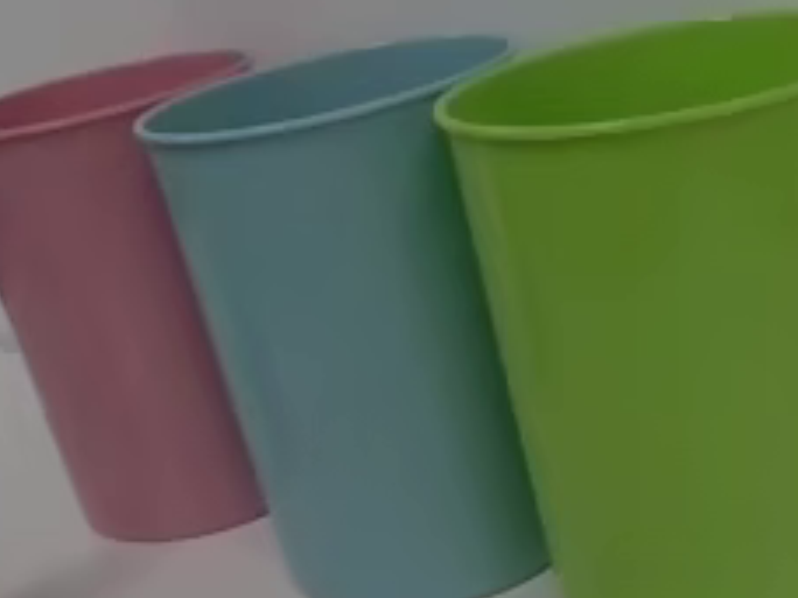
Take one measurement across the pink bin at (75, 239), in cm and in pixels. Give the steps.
Physical size ≈ 25.7 cm
Edges: (91, 70), (103, 531)
Size in the image = sqrt((103 - 91)^2 + (531 - 70)^2) = 461 px
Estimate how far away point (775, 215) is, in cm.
42.2
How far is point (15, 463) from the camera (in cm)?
85.7
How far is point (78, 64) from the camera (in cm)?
83.0
